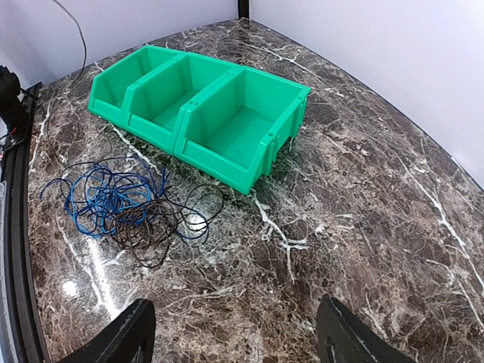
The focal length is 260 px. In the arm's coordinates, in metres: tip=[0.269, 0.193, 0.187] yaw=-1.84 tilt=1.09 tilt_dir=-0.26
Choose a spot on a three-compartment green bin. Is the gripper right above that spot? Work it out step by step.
Three-compartment green bin: pixel (224, 116)
Spot straight below the gripper: (237, 336)
Error right in the image: about -0.020 m
Error up in the image: about 0.309 m
Image right, in the arm's axes = (cos(yaw), sin(yaw)) = (cos(-1.84), sin(-1.84)) = (-0.266, -0.964)
Image up, in the arm's axes = (-sin(yaw), cos(yaw)) = (0.964, -0.266)
Move = error right * image right + error up * image up = -0.020 * (-0.266, -0.964) + 0.309 * (0.964, -0.266) = (0.303, -0.063) m
New position = tip + move = (0.269, 0.193) + (0.303, -0.063) = (0.572, 0.130) m
Length of the move = sqrt(0.303^2 + (-0.063)^2) = 0.309 m
Lined up (within 0.02 m)? 0.309 >= 0.02, so no
